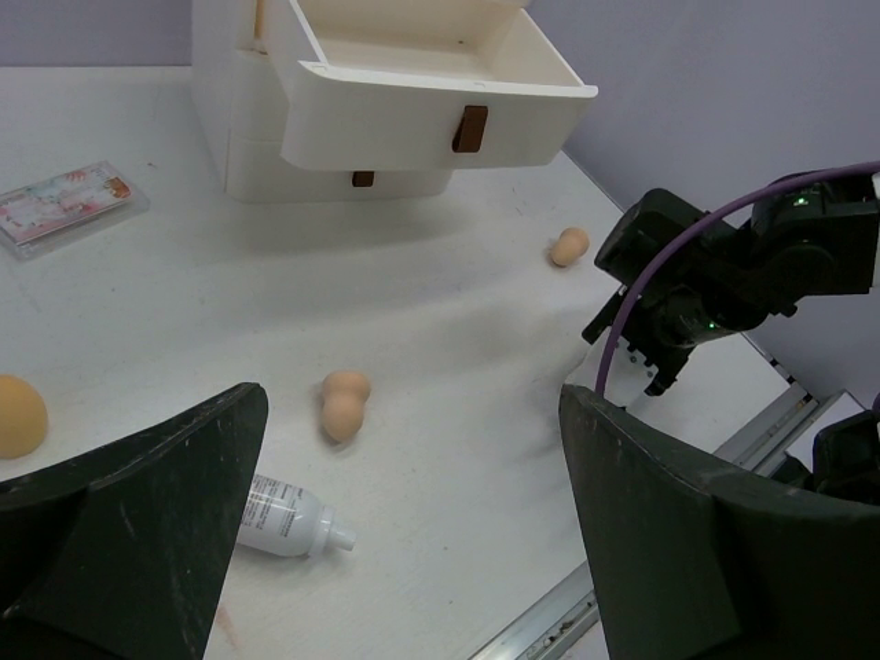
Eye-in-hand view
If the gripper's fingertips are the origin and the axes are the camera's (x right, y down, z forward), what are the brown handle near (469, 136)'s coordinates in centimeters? [3.6, -17.0, 26.5]
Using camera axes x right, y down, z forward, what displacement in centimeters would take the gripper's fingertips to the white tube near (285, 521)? [-8.7, 10.2, 19.4]
